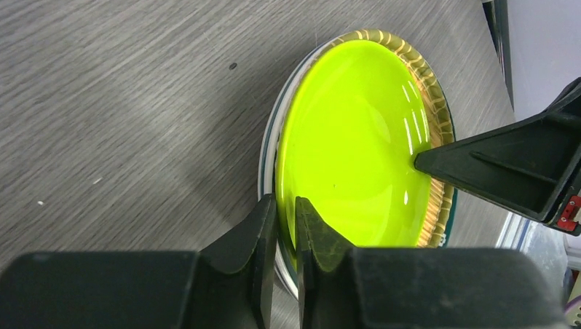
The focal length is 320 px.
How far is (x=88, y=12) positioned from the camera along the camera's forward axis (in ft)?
0.442

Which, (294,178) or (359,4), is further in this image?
(359,4)

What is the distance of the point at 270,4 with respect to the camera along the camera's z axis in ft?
0.625

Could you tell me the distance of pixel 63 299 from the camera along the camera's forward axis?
31 mm

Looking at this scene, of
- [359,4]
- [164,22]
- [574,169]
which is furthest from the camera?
[359,4]

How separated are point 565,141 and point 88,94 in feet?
0.836

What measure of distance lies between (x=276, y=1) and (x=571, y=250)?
0.739m

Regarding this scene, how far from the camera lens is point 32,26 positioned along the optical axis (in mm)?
124

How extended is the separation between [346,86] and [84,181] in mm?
147

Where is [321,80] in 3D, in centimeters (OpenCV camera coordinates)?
(1.8, -4.8, 17.8)

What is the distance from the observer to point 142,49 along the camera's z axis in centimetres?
14.8

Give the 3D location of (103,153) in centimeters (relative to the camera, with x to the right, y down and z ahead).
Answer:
(-8.4, -0.5, 14.0)

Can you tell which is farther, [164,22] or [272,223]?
[164,22]

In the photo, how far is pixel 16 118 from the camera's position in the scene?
122mm

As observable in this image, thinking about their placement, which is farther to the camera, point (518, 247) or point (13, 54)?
point (518, 247)

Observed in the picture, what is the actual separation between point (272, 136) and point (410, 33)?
20.0cm

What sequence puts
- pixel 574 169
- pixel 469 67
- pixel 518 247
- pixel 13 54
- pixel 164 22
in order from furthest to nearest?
pixel 518 247 > pixel 469 67 > pixel 574 169 > pixel 164 22 > pixel 13 54

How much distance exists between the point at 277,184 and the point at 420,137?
0.136 meters

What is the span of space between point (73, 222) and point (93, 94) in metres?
0.056

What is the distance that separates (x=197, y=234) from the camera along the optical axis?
0.550 feet

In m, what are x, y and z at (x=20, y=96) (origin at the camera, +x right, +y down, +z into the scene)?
(-0.107, -0.027, 0.122)

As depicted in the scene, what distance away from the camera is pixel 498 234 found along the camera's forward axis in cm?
41.3

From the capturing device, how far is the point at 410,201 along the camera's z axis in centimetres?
23.5
